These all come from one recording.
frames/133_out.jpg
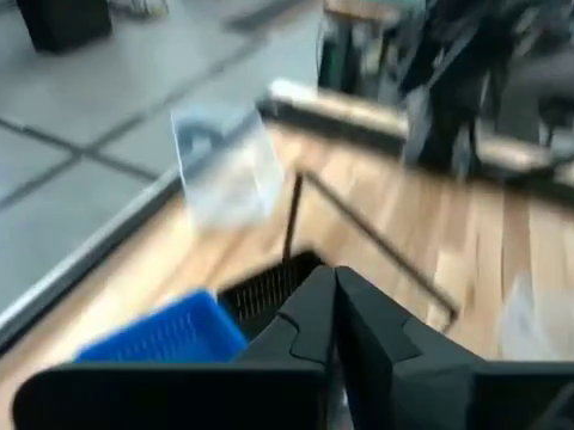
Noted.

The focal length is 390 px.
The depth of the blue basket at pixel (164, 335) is 35.6 centimeters.
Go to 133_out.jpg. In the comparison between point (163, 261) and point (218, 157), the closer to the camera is point (163, 261).
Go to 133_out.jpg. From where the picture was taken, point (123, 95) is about 271.3 centimeters away.
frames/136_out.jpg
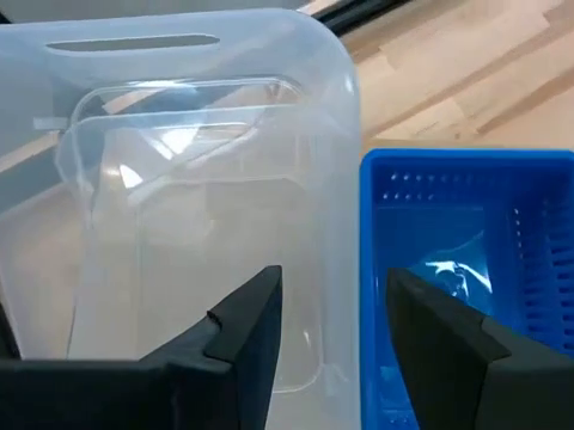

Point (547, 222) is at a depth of 21.1 centimeters.
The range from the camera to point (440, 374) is 7.0 centimeters.
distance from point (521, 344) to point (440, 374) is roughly 1.6 centimeters
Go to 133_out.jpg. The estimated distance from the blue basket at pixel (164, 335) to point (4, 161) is 228.1 centimeters.
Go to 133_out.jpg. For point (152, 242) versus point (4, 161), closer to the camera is point (152, 242).
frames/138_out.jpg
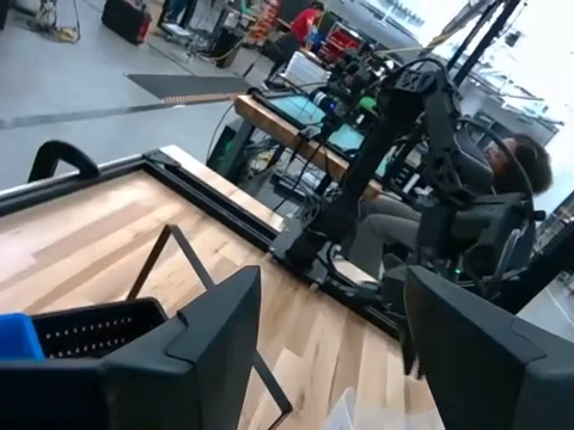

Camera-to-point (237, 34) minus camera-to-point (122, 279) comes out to 478.9 centimeters.
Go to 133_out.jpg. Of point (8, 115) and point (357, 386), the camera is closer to point (357, 386).
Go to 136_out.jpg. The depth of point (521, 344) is 6.2 centimeters.
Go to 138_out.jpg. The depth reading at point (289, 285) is 71.8 centimeters.
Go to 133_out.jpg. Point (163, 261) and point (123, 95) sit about 255.3 centimeters from each other.
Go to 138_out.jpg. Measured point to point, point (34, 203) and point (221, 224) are 31.7 centimeters apart.
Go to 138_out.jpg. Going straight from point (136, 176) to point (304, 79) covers 135.6 centimeters.
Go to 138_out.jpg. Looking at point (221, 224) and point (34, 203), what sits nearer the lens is point (34, 203).
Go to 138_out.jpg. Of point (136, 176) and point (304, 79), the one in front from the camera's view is point (136, 176).
